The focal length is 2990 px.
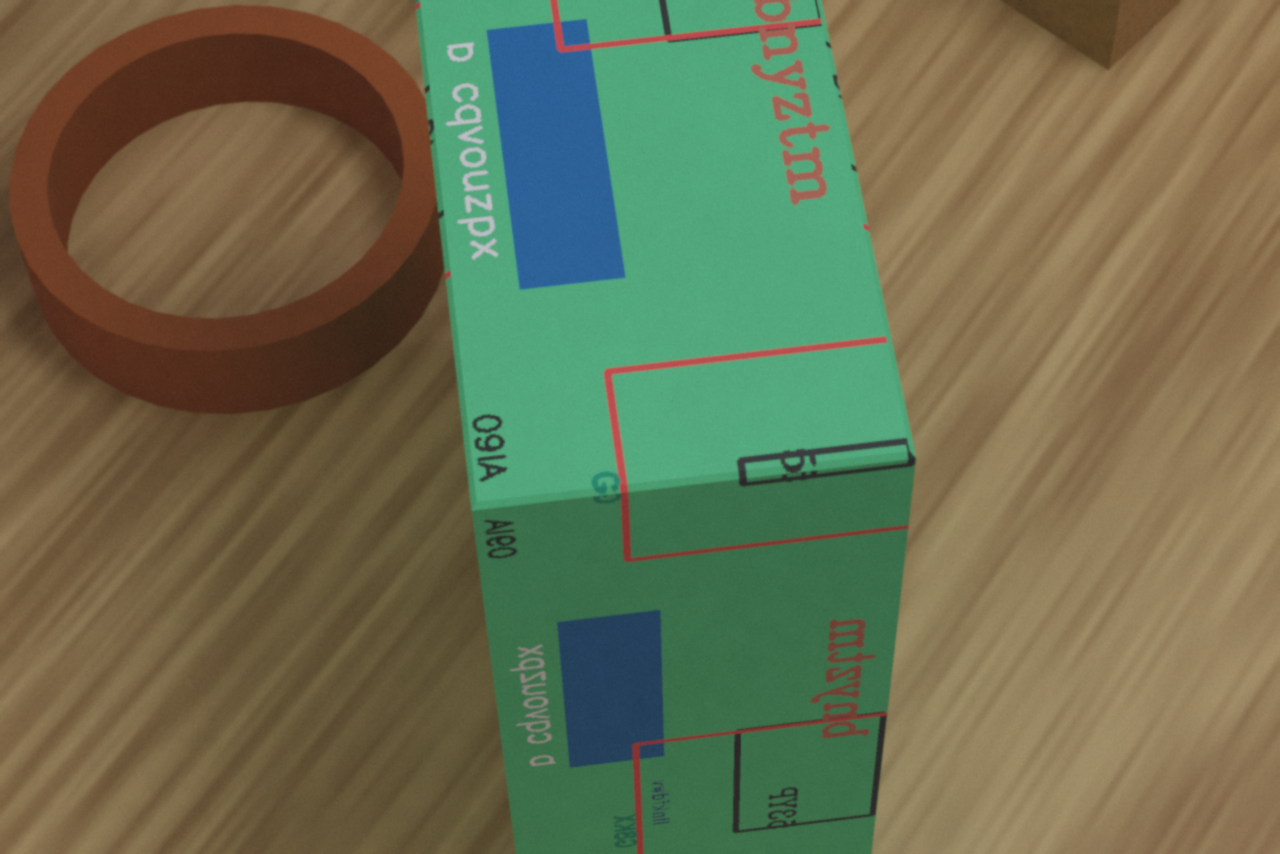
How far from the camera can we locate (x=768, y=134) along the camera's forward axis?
1.415ft

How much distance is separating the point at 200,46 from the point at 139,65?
0.014m

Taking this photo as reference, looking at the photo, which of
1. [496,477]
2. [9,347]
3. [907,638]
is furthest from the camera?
[9,347]

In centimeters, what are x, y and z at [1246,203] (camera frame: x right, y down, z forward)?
(13.3, -4.9, 65.8)

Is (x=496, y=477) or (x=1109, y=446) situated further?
(x=1109, y=446)

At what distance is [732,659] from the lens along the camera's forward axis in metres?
0.444

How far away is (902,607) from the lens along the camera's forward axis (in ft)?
1.985

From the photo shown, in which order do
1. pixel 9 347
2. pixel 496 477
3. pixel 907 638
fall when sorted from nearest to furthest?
pixel 496 477 → pixel 907 638 → pixel 9 347

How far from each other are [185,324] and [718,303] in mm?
226

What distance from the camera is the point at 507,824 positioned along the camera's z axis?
0.581m

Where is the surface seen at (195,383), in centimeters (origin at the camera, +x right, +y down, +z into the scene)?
(-9.3, -0.9, 62.3)

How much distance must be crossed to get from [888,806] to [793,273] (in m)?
0.191

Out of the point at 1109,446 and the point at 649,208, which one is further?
the point at 1109,446

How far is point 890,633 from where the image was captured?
444 millimetres

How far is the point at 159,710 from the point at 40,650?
2.9cm

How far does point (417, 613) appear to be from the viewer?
23.87 inches

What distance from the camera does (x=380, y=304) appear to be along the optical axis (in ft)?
2.050

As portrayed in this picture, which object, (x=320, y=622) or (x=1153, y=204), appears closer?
(x=320, y=622)

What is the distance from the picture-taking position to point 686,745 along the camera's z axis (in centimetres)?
46.7

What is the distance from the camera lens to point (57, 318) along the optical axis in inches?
24.83

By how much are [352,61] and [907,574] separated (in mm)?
166

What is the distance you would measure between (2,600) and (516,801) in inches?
6.89

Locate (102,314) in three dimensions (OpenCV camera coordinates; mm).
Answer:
(-111, -23, 618)
